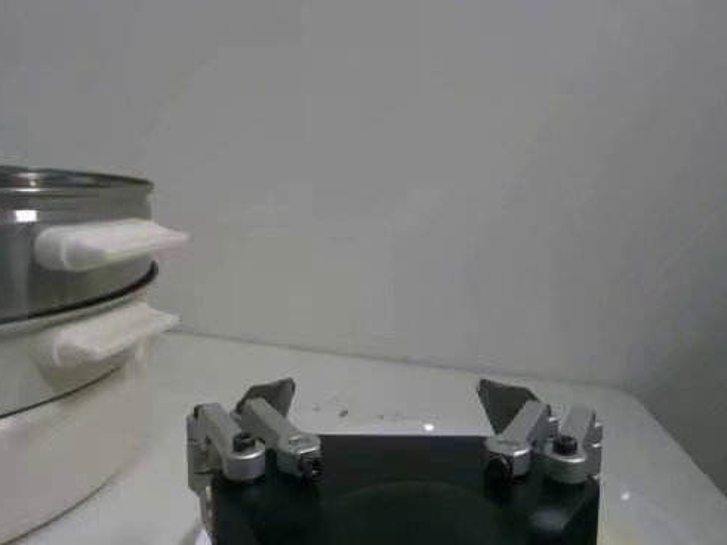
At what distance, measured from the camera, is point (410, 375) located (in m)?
0.596

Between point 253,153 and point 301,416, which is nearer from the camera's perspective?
point 301,416

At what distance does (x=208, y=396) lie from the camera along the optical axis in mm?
508

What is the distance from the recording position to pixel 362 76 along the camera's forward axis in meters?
0.577

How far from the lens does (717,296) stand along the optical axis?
55.4 cm

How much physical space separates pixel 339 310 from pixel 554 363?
0.278 metres

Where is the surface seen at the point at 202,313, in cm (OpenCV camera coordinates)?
(-22.2, 5.6, 66.8)

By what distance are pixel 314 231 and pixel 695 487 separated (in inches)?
18.53

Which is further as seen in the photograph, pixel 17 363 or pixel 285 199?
pixel 285 199

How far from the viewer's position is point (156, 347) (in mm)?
619

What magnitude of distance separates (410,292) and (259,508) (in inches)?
19.38

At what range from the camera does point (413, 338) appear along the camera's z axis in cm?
62.3

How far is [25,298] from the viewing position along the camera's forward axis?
0.265 m

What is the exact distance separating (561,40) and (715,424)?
1.608 feet

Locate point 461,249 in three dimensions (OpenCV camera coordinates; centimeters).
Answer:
(11.9, -2.8, 59.1)

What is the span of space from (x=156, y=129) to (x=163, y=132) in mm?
11

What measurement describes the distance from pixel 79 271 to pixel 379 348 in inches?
15.94

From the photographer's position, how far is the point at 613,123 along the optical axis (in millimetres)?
533

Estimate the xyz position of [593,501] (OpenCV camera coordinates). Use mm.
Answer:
(67, 67, 140)

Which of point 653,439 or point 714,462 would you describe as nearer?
point 653,439

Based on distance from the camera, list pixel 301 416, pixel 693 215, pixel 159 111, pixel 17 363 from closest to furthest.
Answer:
pixel 17 363 → pixel 301 416 → pixel 693 215 → pixel 159 111

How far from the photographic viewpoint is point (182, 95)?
24.45 inches

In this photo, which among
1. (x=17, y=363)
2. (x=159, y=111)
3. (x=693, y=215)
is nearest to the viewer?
(x=17, y=363)
